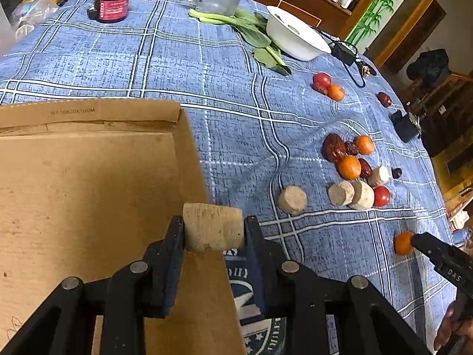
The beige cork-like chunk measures 0.03 meters across.
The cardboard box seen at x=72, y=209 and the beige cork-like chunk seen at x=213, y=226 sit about 0.12 meters from each other.
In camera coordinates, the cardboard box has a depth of 0.15 meters.
